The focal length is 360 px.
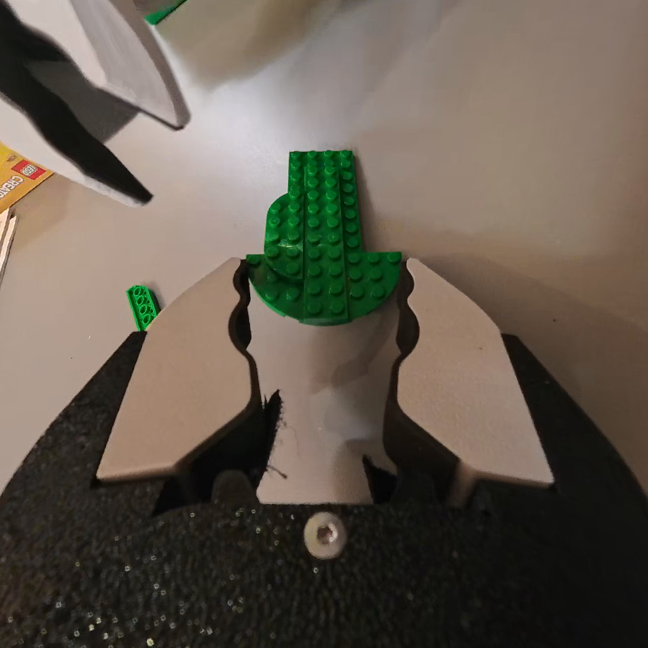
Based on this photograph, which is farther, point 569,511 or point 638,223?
point 638,223

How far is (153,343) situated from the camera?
0.288 ft

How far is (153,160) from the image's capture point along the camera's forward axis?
0.264 m

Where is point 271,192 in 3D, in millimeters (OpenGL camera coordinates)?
(-30, 76, -196)

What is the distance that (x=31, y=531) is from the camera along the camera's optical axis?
5.6 cm

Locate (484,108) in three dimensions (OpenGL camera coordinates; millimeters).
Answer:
(70, 95, -148)

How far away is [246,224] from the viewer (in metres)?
0.199

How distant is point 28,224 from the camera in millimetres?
338

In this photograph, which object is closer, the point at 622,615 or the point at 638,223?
the point at 622,615

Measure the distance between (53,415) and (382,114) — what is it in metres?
0.269

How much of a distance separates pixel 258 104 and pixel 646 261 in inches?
8.74

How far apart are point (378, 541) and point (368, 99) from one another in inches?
7.77

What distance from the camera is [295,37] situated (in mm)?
222

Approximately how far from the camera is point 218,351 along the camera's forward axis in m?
0.086

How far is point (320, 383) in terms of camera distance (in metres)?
0.154

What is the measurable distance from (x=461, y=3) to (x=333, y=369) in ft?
0.637

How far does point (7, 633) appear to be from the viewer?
0.048 m

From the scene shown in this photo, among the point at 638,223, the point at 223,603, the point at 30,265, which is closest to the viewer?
the point at 223,603

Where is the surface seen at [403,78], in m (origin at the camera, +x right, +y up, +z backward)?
(0.041, 0.128, -0.172)

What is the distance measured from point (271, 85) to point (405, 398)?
0.759 ft

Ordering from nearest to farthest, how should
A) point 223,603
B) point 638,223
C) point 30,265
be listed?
point 223,603 → point 638,223 → point 30,265

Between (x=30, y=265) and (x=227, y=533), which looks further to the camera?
(x=30, y=265)
